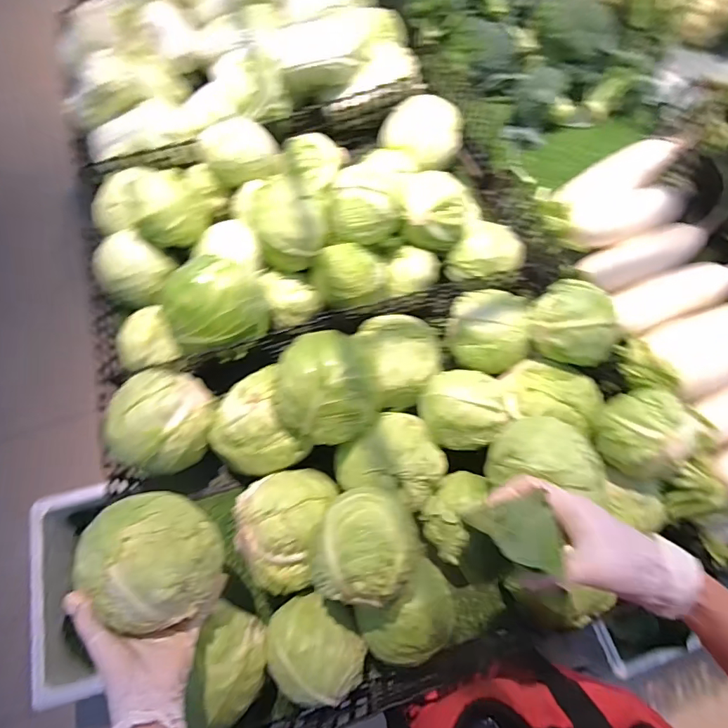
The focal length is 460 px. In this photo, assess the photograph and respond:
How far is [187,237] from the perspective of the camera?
753 millimetres

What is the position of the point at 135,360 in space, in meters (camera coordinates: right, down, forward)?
(-0.355, -0.005, 0.707)

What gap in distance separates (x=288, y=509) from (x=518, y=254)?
542 mm

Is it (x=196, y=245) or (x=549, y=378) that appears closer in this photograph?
(x=549, y=378)

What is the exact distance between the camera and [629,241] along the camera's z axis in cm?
76.3

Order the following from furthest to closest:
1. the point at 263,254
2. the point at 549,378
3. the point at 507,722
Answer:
the point at 263,254, the point at 549,378, the point at 507,722

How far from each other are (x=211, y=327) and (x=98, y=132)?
52.4 centimetres

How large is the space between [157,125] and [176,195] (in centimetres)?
23.0

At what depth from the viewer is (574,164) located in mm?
875

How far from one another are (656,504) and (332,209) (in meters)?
0.614

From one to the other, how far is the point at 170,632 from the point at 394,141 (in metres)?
0.868

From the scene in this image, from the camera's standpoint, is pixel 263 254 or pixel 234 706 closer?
pixel 234 706

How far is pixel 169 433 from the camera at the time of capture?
2.033 feet

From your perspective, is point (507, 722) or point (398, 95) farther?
point (398, 95)

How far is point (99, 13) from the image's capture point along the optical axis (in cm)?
92.7

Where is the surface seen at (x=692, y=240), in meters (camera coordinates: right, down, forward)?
(0.568, -0.213, 0.787)

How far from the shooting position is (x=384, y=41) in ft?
3.026

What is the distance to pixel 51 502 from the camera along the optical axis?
1.239m

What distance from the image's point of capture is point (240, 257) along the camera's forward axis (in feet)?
2.560

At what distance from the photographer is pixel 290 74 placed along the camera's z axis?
0.834 m

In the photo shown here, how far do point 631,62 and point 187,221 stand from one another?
866 mm

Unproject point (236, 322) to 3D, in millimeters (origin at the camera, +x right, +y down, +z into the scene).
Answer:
(-190, -62, 677)

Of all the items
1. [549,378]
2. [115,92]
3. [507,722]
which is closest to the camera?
[507,722]
